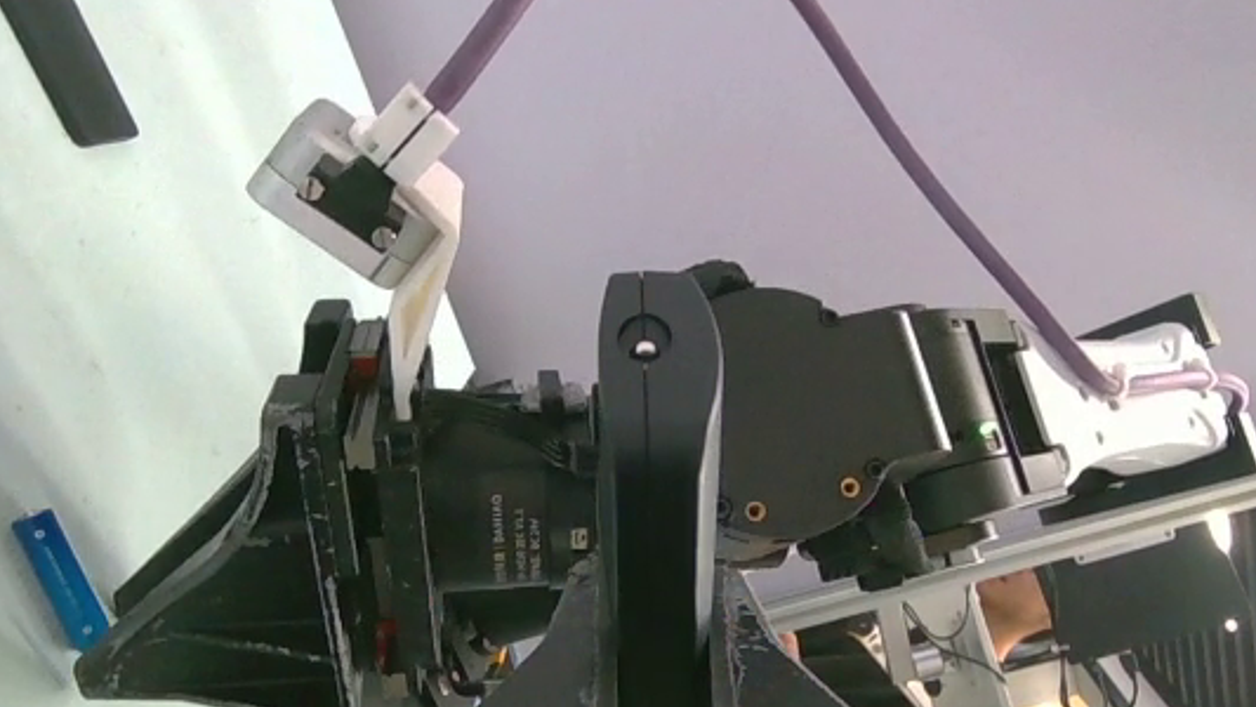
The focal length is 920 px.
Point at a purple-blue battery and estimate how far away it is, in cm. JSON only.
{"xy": [38, 531], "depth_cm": 25.7}
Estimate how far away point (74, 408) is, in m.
0.290
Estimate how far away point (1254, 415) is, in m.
0.877
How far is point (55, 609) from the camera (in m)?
0.259
